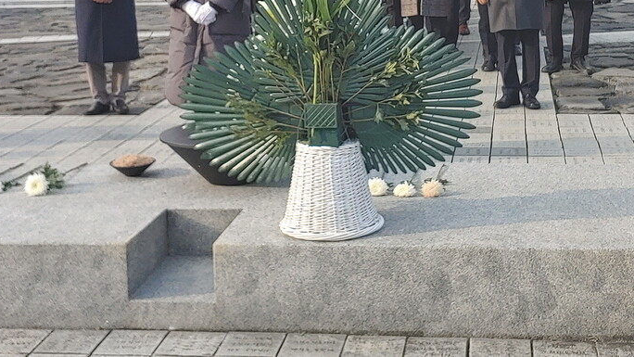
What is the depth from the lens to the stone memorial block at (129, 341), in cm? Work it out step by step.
Edge pixels: (90, 356), (167, 332)
Actual size parallel to the image plane ≈ 29.1 cm
Size in pixels = √((167 - 90)² + (356 - 332)²) = 81 px
Focal length ≈ 1060 px
Depth = focal length × actual size / size in pixels = 1060 × 29.1 / 81 = 380.8 cm
